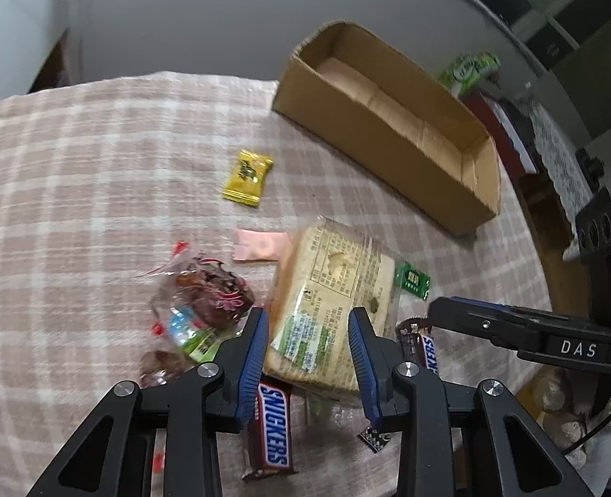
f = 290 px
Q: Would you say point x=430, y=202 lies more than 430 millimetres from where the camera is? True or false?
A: false
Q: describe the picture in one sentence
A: A black two-finger gripper reaches over a checkered cloth with wrapped bread, candies, chocolate bars and an empty cardboard box on it.
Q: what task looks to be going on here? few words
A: picking up packaged snacks
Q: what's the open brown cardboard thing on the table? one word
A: box
